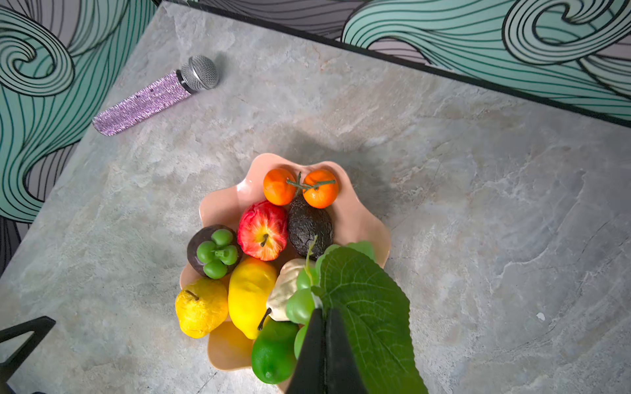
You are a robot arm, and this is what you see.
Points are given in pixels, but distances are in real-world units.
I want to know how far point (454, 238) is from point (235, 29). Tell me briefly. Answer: The distance of point (454, 238) from point (235, 29) is about 51.1 centimeters.
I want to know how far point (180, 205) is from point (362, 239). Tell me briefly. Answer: The distance of point (180, 205) from point (362, 239) is about 30.9 centimeters.
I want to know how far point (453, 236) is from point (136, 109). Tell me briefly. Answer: The distance of point (453, 236) from point (136, 109) is about 54.4 centimeters.
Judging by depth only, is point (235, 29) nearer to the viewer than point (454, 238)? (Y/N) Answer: N
